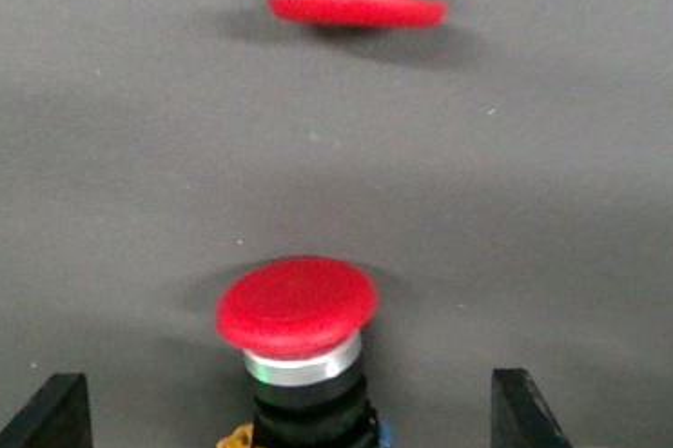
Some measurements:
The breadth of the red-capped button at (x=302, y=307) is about 3.8 centimeters.
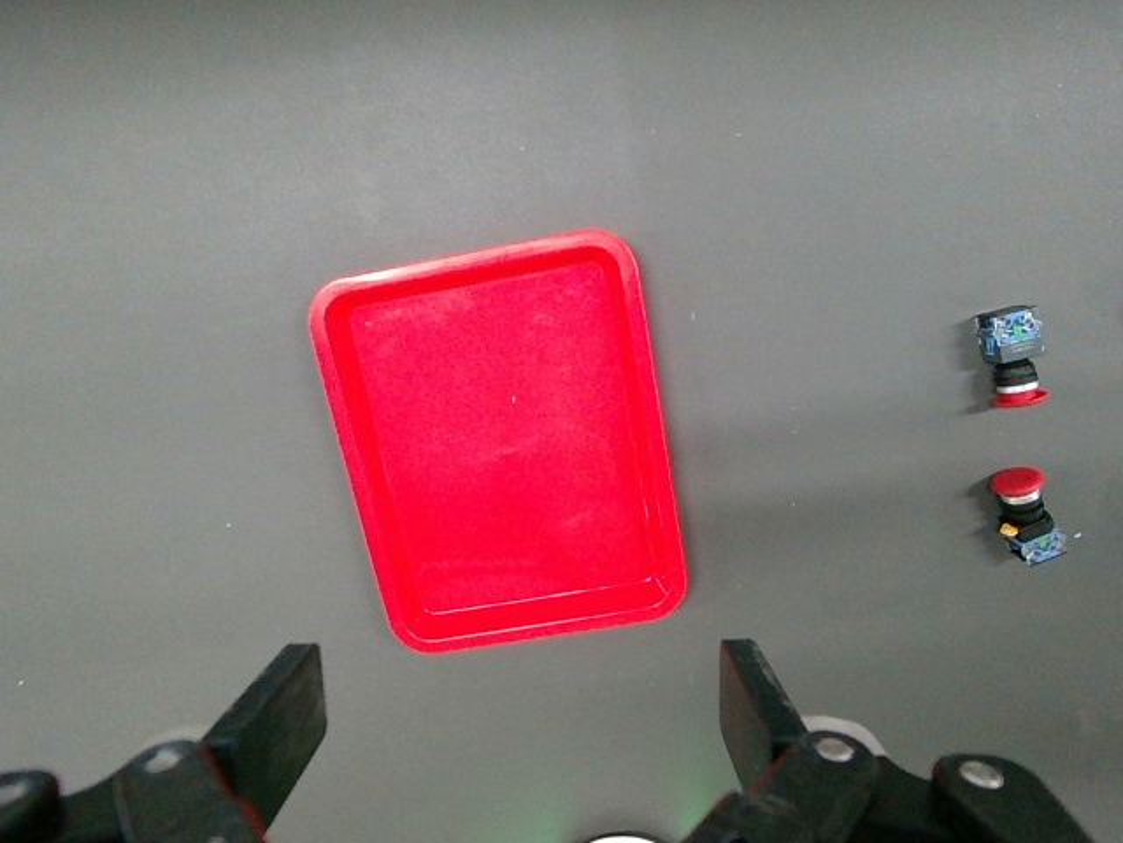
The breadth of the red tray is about 26.7 centimeters.
